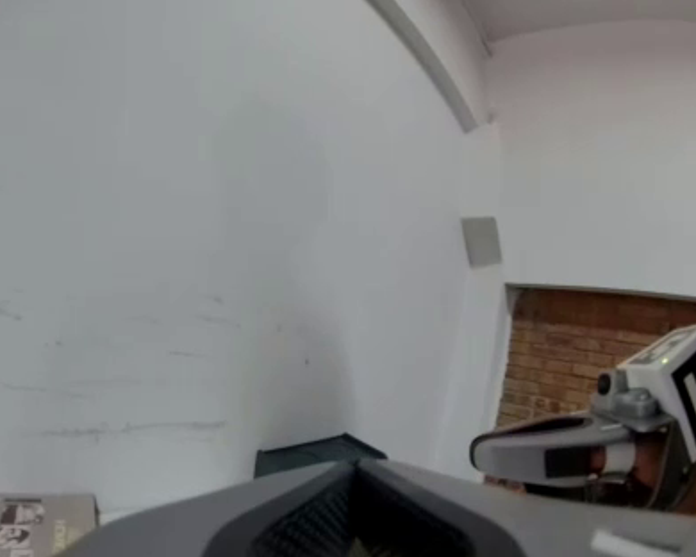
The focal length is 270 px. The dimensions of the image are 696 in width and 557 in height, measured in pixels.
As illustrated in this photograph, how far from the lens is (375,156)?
0.699m

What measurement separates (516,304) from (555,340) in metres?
0.249

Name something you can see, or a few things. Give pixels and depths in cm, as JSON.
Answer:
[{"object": "box", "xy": [314, 456], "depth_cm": 44.7}]

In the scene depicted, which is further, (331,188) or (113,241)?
(331,188)

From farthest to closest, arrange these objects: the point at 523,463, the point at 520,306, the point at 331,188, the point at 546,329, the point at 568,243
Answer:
the point at 520,306 → the point at 546,329 → the point at 568,243 → the point at 331,188 → the point at 523,463

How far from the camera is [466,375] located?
3.393ft

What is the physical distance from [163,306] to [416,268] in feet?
2.268

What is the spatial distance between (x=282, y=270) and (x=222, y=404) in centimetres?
25.6

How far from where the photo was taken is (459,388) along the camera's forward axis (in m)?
1.033

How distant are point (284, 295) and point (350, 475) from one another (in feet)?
1.388

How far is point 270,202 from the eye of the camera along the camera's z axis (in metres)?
0.471

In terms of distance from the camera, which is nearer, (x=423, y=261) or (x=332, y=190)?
(x=332, y=190)

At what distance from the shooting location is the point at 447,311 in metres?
1.005

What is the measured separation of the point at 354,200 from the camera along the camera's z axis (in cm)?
63.3

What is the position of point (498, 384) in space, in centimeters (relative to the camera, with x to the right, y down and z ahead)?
(70.2, 46.5, 107.9)

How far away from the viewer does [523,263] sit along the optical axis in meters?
1.038

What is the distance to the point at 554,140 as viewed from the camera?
1074 mm

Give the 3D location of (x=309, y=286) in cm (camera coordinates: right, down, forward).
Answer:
(-7.5, 1.5, 52.9)
